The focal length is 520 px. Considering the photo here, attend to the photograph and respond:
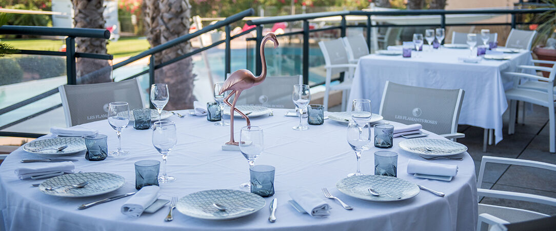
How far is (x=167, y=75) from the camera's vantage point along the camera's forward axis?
5.08 meters

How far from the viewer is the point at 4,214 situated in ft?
5.95

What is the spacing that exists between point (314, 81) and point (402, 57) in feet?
6.04

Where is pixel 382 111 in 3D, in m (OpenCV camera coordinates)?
(0.64, -0.03, 3.19)

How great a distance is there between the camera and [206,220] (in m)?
1.46

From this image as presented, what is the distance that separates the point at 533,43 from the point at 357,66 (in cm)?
330

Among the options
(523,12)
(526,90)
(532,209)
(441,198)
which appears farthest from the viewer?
(523,12)

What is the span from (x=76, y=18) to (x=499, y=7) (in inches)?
425

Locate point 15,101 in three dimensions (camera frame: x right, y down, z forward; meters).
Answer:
(-2.05, -0.11, 4.09)

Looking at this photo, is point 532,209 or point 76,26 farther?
point 76,26

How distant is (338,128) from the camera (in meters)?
2.59

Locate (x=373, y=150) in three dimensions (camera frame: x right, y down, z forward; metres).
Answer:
(0.40, 0.15, 2.20)

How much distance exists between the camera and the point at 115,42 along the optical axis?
2380 cm

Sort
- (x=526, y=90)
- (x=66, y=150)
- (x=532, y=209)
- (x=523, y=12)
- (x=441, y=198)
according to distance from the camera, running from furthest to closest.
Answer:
(x=523, y=12)
(x=526, y=90)
(x=532, y=209)
(x=66, y=150)
(x=441, y=198)

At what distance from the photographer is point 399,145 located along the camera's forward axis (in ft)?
7.25

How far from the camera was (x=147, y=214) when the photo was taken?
1495 mm

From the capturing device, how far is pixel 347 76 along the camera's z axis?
6.33 m

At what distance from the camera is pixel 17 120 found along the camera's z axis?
4160 millimetres

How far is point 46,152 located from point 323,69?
4.99 meters

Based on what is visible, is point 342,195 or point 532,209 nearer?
point 342,195

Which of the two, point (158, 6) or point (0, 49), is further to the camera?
point (158, 6)

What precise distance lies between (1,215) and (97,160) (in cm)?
38

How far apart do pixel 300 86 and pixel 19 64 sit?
243 cm
